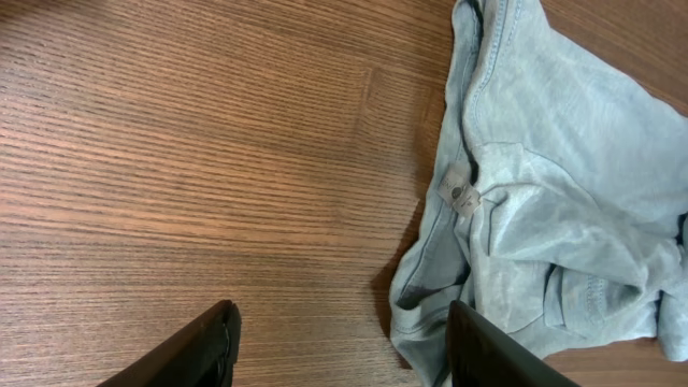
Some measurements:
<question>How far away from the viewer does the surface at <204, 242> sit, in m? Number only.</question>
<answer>0.161</answer>
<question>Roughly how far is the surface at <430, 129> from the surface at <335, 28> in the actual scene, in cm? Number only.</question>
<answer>7.3</answer>
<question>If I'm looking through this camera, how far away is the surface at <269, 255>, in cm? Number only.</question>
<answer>17.3</answer>
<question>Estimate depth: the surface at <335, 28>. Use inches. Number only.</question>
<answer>6.5</answer>
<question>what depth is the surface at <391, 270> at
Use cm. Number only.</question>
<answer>20.2</answer>
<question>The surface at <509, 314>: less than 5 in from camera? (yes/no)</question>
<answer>No.</answer>
